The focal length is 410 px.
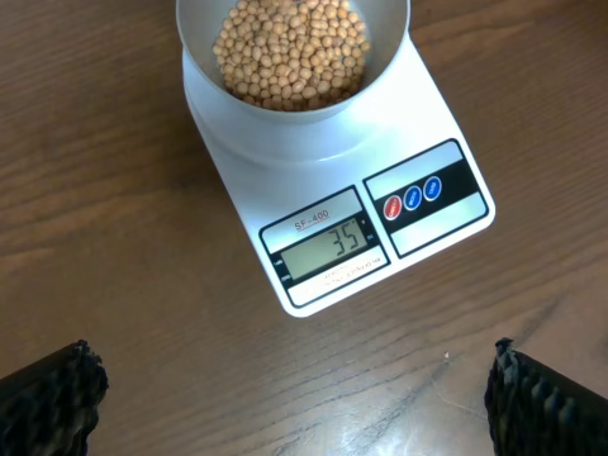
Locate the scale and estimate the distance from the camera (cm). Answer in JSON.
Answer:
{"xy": [251, 190], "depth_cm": 25.6}

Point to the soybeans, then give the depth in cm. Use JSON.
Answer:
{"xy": [294, 51], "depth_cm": 23.5}

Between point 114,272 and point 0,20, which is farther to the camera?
point 0,20

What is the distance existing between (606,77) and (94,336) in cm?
39.8

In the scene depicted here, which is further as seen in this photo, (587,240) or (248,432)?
(587,240)

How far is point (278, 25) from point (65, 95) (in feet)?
0.530

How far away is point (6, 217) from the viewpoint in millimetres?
272

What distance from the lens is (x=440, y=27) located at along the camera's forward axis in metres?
0.299

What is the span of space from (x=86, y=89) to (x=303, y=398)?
258mm

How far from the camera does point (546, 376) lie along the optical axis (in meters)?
0.080

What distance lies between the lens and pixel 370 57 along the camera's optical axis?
24.4cm

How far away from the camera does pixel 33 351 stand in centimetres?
26.1

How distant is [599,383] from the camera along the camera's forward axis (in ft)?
0.879

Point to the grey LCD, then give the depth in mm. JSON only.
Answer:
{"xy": [331, 241], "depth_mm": 258}

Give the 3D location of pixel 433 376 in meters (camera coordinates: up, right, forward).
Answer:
(-0.096, 0.083, 0.265)

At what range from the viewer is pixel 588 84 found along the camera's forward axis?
29.6 centimetres

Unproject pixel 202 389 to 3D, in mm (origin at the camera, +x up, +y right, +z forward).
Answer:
(-103, -65, 261)

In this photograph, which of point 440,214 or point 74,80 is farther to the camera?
point 74,80

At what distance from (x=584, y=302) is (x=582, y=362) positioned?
0.040 m

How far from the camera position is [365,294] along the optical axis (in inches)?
10.72
